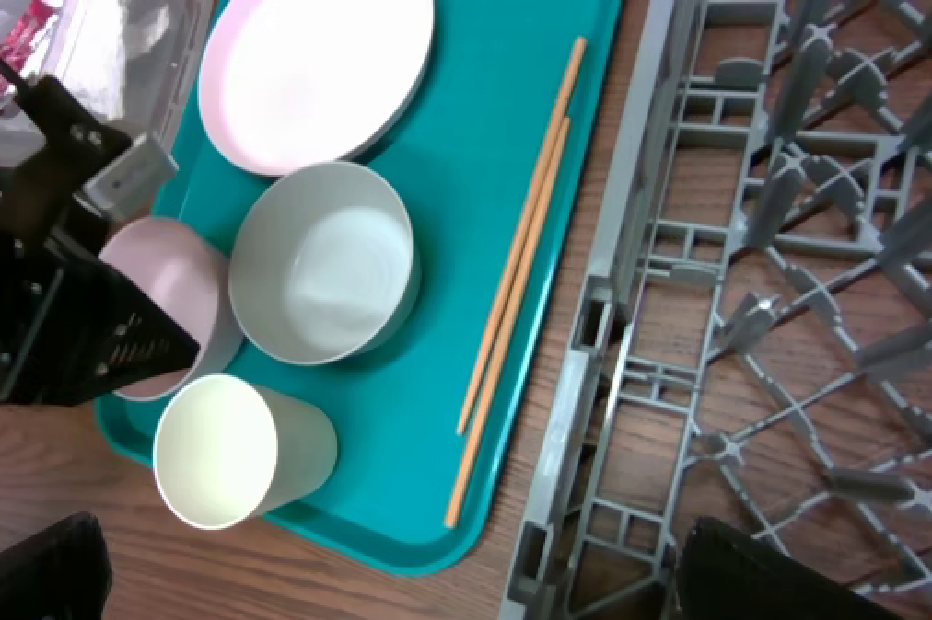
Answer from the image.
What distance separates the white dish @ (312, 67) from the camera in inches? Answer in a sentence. I'd say 16.8 in.
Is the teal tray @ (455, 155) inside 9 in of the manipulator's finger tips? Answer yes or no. No.
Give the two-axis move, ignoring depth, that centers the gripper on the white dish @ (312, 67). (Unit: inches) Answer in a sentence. Jog 2.3 in left and 2.5 in up.
